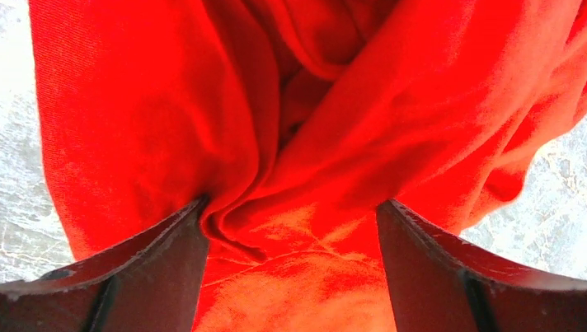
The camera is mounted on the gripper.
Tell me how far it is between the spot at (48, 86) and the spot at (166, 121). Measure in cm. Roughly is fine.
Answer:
About 4 cm
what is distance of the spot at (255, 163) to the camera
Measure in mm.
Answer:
About 132 mm
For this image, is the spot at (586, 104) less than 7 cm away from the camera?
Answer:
No
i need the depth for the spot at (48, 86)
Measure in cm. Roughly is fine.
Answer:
About 11 cm
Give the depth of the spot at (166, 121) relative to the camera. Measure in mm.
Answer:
About 127 mm
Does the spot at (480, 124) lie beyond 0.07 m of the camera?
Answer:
Yes
